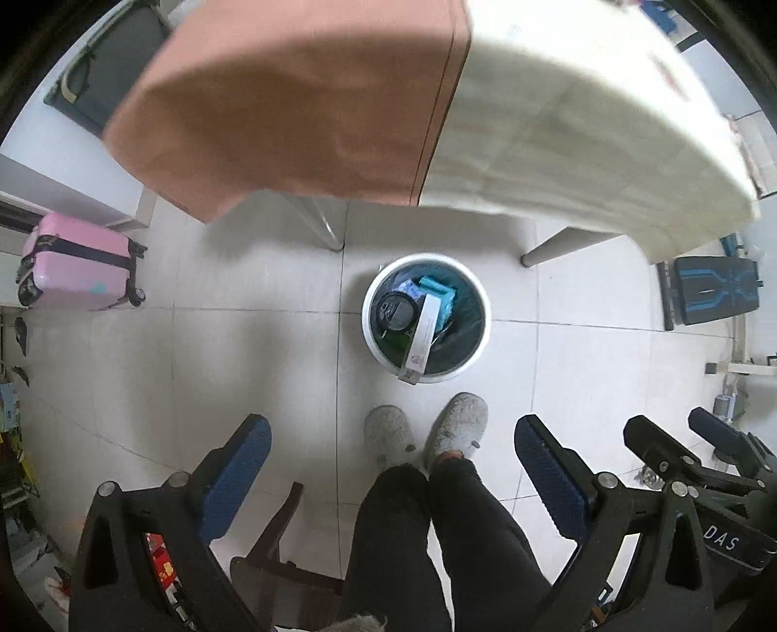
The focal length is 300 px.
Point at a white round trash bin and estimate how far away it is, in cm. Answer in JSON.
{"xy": [369, 311], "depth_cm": 55.4}
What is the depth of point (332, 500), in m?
0.799
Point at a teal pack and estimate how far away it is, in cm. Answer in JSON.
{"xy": [440, 292], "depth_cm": 64.4}
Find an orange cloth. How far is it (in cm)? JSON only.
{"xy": [292, 107], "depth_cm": 18.3}
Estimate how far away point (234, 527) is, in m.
0.787
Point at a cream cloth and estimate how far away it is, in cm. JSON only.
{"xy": [583, 112], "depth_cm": 15.3}
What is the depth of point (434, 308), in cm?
60.6
